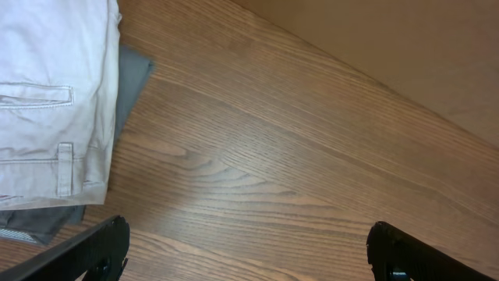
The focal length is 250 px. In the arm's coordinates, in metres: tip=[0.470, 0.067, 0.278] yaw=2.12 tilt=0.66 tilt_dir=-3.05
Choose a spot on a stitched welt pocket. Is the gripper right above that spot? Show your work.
Stitched welt pocket: pixel (23, 96)
Going straight down, the gripper lands at: (185, 187)
Gap right in the image ~ -0.172 m
Gap up in the image ~ 0.097 m
Image right, in the arm's axes = (cos(yaw), sin(yaw)) = (cos(2.12), sin(2.12)) = (-0.522, 0.853)
Image up, in the arm's axes = (-sin(yaw), cos(yaw)) = (-0.853, -0.522)
Move = gap right * image right + gap up * image up = -0.172 * (-0.522, 0.853) + 0.097 * (-0.853, -0.522) = (0.007, -0.197) m
New position = tip + move = (0.470, 0.067) + (0.007, -0.197) = (0.477, -0.130) m
Length of the move = sqrt(0.007**2 + (-0.197)**2) = 0.197 m
Lined up (within 0.02 m)? 0.197 >= 0.02, so no
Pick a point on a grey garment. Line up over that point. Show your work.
Grey garment: pixel (32, 225)
Going straight down, the gripper lands at: (185, 187)
Gap right in the image ~ -0.167 m
Gap up in the image ~ -0.039 m
Image right, in the arm's axes = (cos(yaw), sin(yaw)) = (cos(2.12), sin(2.12)) = (-0.522, 0.853)
Image up, in the arm's axes = (-sin(yaw), cos(yaw)) = (-0.853, -0.522)
Move = gap right * image right + gap up * image up = -0.167 * (-0.522, 0.853) + (-0.039) * (-0.853, -0.522) = (0.120, -0.122) m
New position = tip + move = (0.470, 0.067) + (0.120, -0.122) = (0.590, -0.055) m
Length of the move = sqrt(0.120**2 + (-0.122)**2) = 0.171 m
Lined up before the move (within 0.02 m)? 0.171 >= 0.02, so no
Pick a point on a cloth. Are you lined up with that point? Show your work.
Cloth: pixel (59, 34)
Going straight down, the gripper lands at: (185, 187)
Gap right in the image ~ -0.146 m
Gap up in the image ~ 0.166 m
Image right, in the arm's axes = (cos(yaw), sin(yaw)) = (cos(2.12), sin(2.12)) = (-0.522, 0.853)
Image up, in the arm's axes = (-sin(yaw), cos(yaw)) = (-0.853, -0.522)
Move = gap right * image right + gap up * image up = -0.146 * (-0.522, 0.853) + 0.166 * (-0.853, -0.522) = (-0.065, -0.211) m
New position = tip + move = (0.470, 0.067) + (-0.065, -0.211) = (0.405, -0.144) m
Length of the move = sqrt((-0.065)**2 + (-0.211)**2) = 0.221 m
Lined up (within 0.02 m)? 0.221 >= 0.02, so no
